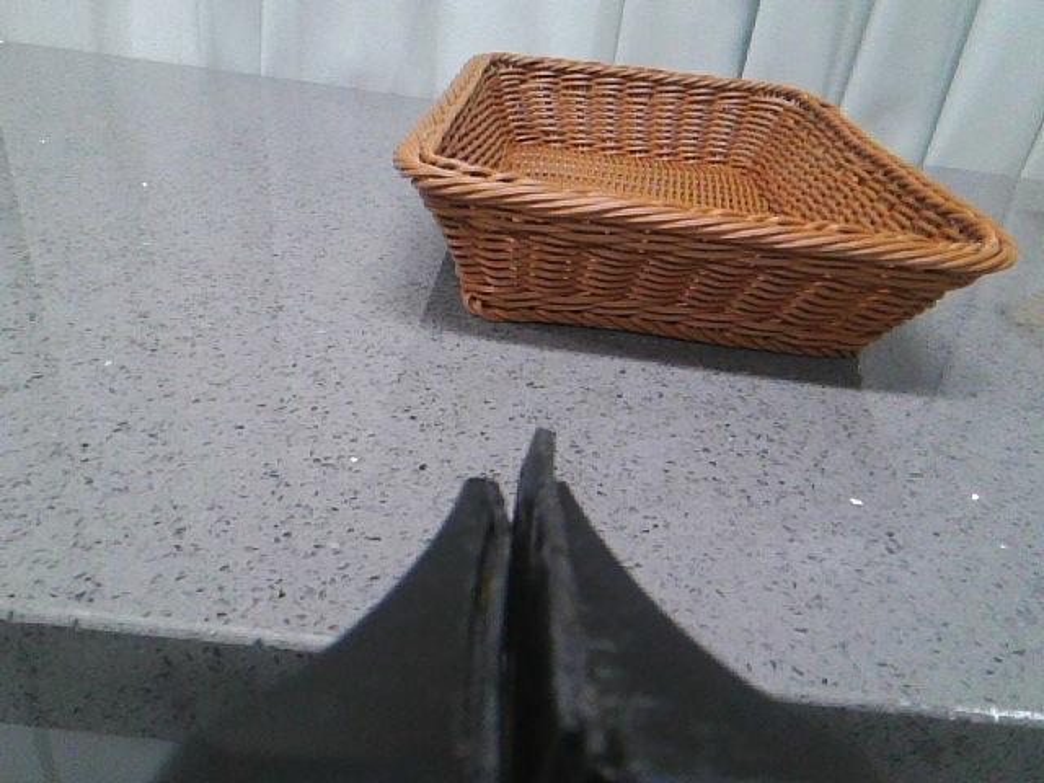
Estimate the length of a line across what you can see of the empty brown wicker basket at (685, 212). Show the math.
Actual size ≈ 22.9 cm
Edge pixels: (401, 175), (1013, 244)
Size in the image = √((1013 − 401)² + (244 − 175)²) = 616 px
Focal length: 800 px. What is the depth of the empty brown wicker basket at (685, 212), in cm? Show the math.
Distance from the camera = focal length × actual size ÷ size in the image = 800 × 22.9 ÷ 616 = 29.7 cm
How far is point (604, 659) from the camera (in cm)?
6.4
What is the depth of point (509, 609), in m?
0.10
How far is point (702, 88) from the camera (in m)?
0.57
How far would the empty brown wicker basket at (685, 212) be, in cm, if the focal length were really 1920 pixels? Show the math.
Distance from the camera = focal length × actual size ÷ size in the image = 1920 × 22.9 ÷ 616 = 71.4 cm
